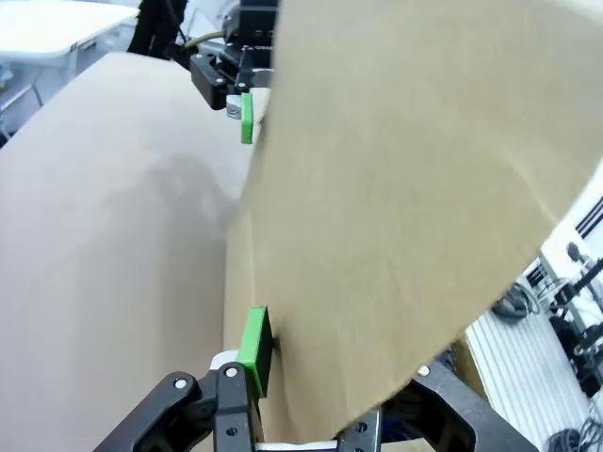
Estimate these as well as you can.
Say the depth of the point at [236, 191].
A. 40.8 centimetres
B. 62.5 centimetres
A

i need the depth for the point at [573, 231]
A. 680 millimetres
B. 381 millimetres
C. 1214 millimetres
C

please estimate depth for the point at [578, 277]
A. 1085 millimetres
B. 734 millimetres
B

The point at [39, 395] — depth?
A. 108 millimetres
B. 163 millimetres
B

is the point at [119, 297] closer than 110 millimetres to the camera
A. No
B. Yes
A

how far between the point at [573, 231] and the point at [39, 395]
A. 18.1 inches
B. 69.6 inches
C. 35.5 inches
B

